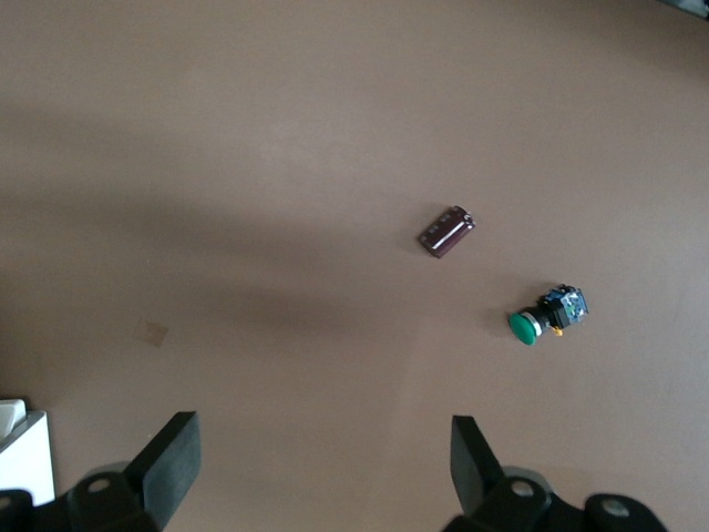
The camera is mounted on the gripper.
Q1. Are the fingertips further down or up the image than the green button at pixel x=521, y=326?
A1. Down.

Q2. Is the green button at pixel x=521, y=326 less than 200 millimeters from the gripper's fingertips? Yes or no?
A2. No.

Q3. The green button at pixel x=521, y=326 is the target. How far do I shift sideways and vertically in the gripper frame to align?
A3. Right 194 millimeters and down 40 millimeters.

